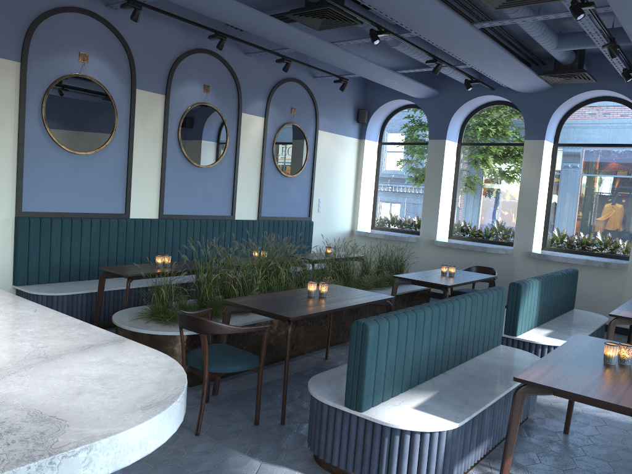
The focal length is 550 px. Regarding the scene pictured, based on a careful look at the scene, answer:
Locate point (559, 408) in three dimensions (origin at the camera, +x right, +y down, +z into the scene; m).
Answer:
(2.03, 1.43, 4.57)

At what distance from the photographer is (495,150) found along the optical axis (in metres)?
9.15

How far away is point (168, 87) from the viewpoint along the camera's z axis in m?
6.76

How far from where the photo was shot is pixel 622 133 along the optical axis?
26.3ft

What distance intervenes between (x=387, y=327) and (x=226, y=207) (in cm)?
505

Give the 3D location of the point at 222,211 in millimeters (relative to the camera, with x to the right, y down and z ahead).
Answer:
(-1319, -361, 7720)

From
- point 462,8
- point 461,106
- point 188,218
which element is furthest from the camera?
point 461,106

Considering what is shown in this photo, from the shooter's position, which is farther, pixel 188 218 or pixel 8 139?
pixel 188 218

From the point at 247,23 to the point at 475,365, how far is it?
4.20 metres

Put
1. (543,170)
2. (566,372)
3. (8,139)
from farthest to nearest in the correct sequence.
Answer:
(543,170), (8,139), (566,372)

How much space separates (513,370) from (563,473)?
78 cm

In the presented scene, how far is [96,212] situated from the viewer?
6.22m

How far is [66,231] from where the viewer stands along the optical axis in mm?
5892

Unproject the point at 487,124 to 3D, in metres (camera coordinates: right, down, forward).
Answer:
(2.89, -1.89, 9.23)

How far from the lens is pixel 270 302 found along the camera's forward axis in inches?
167

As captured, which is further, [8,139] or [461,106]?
[461,106]

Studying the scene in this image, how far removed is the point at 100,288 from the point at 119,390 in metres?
4.24

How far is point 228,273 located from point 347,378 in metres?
2.36

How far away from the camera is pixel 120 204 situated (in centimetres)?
645

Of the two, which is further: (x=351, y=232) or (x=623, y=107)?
(x=351, y=232)

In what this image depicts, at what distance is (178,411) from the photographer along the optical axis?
4.44 ft

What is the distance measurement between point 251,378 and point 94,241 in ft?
8.80

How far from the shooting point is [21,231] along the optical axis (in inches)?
217
